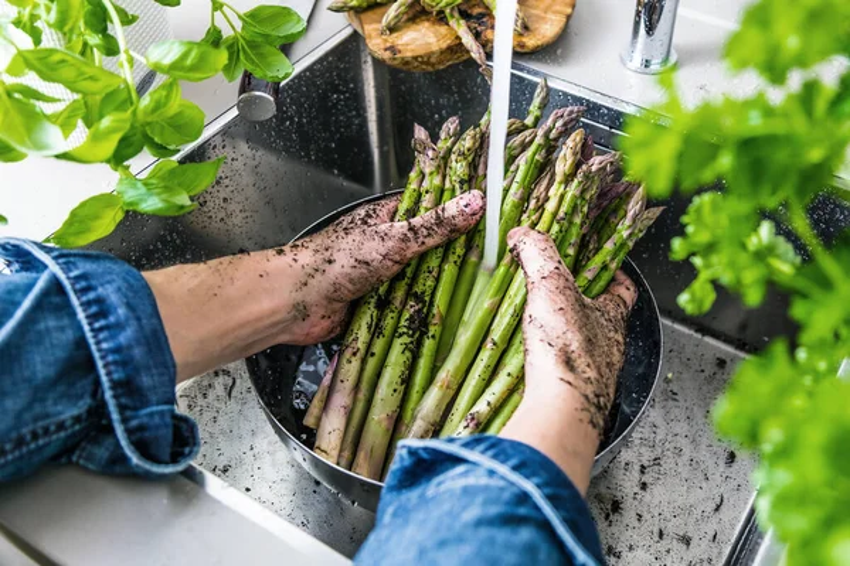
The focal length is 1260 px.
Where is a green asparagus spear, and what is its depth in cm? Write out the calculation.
Pixel: (405, 333)
Endpoints: (369, 477), (456, 120)
Size in pixels = sqrt((456 - 369)^2 + (477 - 120)^2) = 367 px
Real size ≈ 23.2 cm
Distance from the camera = focal length * real size / size in pixels = 1260 * 23.2 / 367 = 79.7 cm
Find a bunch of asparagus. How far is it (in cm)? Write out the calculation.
Pixel: (466, 304)
Endpoints: (339, 463), (582, 109)
Size in pixels = sqrt((582 - 339)^2 + (463 - 109)^2) = 429 px
Real size ≈ 27.6 cm
Distance from the camera = focal length * real size / size in pixels = 1260 * 27.6 / 429 = 81.1 cm
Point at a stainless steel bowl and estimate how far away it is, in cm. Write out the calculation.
Pixel: (306, 371)
Endpoints: (261, 402), (660, 365)
Size in pixels = sqrt((660 - 261)^2 + (402 - 365)^2) = 401 px
Real size ≈ 25.7 cm
Distance from the camera = focal length * real size / size in pixels = 1260 * 25.7 / 401 = 80.8 cm
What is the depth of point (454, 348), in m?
0.797
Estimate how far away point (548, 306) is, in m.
0.727
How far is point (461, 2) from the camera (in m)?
0.881
